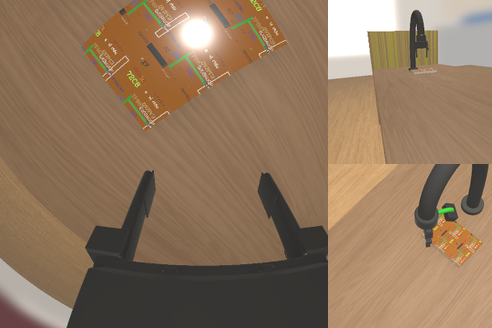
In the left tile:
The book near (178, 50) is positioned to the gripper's left.
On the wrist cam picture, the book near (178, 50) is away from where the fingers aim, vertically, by 8.8 cm up.
